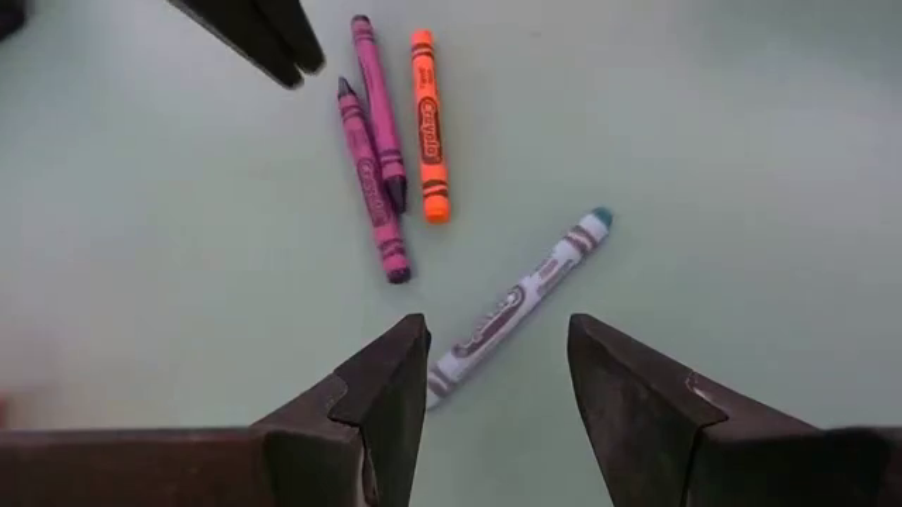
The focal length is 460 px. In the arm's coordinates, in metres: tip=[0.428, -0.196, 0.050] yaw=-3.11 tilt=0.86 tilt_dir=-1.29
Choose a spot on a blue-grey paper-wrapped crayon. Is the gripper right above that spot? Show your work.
Blue-grey paper-wrapped crayon: pixel (519, 304)
Spot straight below the gripper: (518, 367)
Error right in the image ≈ 0.003 m
Error up in the image ≈ 0.018 m
Image right, in the arm's axes = (cos(yaw), sin(yaw)) = (cos(-3.11), sin(-3.11)) = (-1.000, -0.032)
Image up, in the arm's axes = (-sin(yaw), cos(yaw)) = (0.032, -1.000)
Move = error right × image right + error up × image up = 0.003 × (-1.000, -0.032) + 0.018 × (0.032, -1.000) = (-0.002, -0.018) m
Target = tip + move = (0.428, -0.196) + (-0.002, -0.018) = (0.426, -0.214) m
Length of the move = √((-0.002)² + (-0.018)²) = 0.018 m
Lined up (within 0.02 m)? 0.018 < 0.02, so yes
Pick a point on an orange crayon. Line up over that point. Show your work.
Orange crayon: pixel (427, 126)
Spot straight below the gripper: (518, 367)
Error right in the image ≈ -0.023 m
Error up in the image ≈ 0.082 m
Image right, in the arm's axes = (cos(yaw), sin(yaw)) = (cos(-3.11), sin(-3.11)) = (-1.000, -0.032)
Image up, in the arm's axes = (-sin(yaw), cos(yaw)) = (0.032, -1.000)
Move = error right × image right + error up × image up = -0.023 × (-1.000, -0.032) + 0.082 × (0.032, -1.000) = (0.026, -0.081) m
Target = tip + move = (0.428, -0.196) + (0.026, -0.081) = (0.454, -0.277) m
Length of the move = √(0.026² + (-0.081)²) = 0.085 m
Already lined up (within 0.02 m)? 0.085 ≥ 0.02, so no
